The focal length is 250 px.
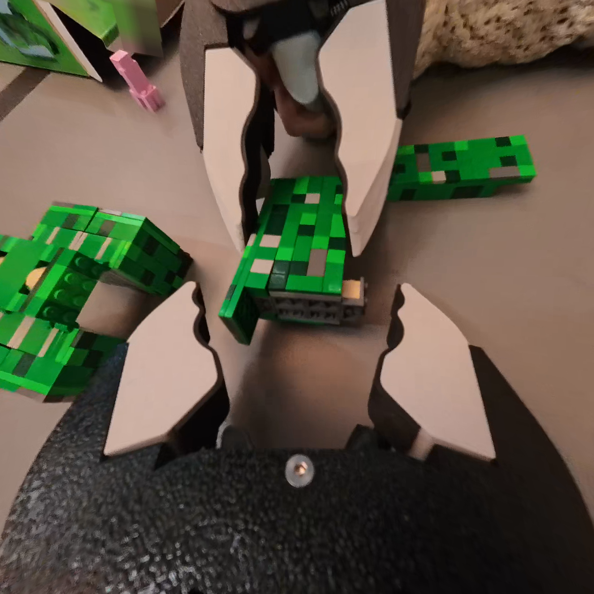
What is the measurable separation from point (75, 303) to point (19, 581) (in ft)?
0.339

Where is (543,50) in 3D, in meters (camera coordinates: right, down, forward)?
(0.176, -0.176, 0.178)

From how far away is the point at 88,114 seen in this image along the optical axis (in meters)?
0.259

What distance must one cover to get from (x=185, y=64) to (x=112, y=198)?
14.5 cm

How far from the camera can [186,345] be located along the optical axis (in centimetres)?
8.3

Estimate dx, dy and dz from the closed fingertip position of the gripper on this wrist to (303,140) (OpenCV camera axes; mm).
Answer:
(4, -119, 61)

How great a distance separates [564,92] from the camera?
183mm

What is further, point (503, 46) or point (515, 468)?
point (503, 46)

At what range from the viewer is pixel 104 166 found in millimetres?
228

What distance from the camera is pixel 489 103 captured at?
0.190 meters

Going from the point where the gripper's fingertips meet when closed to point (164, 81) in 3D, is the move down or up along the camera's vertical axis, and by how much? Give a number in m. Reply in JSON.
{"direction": "up", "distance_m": 0.217}

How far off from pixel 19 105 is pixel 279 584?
477 millimetres

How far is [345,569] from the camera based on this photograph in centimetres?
3.8

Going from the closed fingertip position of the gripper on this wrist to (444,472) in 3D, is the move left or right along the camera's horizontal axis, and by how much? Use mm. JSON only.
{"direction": "right", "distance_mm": 31}

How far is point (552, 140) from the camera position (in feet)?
0.560

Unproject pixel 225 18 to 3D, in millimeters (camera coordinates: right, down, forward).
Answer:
(-31, -119, 107)

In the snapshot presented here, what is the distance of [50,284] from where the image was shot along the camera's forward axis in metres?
0.106

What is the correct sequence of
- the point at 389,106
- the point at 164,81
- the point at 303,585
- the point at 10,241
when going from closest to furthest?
the point at 303,585 → the point at 389,106 → the point at 10,241 → the point at 164,81

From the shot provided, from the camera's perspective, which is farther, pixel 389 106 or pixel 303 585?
pixel 389 106

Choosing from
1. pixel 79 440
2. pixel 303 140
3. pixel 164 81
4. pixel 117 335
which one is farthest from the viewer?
pixel 164 81

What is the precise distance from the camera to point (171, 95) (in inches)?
9.89

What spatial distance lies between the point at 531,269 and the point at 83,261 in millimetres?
234

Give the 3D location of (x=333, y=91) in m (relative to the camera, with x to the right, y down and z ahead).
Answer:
(0.015, -0.082, 0.099)

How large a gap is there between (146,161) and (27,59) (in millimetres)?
259

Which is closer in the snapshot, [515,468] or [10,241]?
[515,468]

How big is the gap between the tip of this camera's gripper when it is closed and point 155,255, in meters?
0.084

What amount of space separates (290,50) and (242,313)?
4.91 inches
